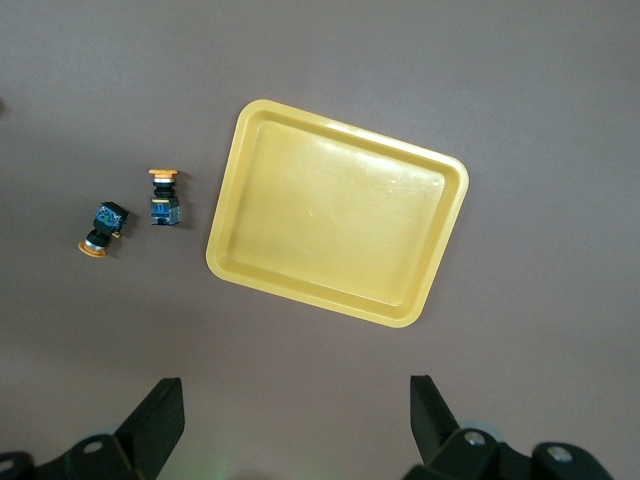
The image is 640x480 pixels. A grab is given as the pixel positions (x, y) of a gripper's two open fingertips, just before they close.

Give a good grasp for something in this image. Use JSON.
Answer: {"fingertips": [[166, 226], [172, 166]]}

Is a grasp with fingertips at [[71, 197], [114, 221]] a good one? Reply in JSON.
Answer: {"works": false, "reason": "finger_hits_object"}

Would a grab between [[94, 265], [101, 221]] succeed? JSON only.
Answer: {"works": false, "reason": "finger_hits_object"}

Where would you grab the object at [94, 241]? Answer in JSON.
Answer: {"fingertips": [[82, 221], [133, 244]]}

